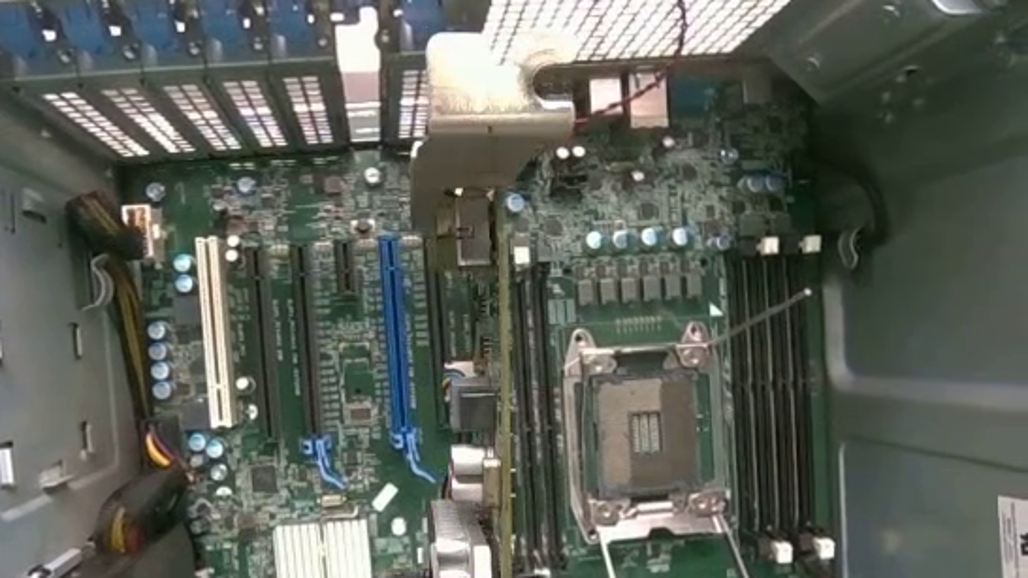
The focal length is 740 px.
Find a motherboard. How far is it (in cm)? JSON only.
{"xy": [326, 366], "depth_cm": 34.7}
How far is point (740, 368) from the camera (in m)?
0.356
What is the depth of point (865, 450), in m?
0.337
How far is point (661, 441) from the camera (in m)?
0.354
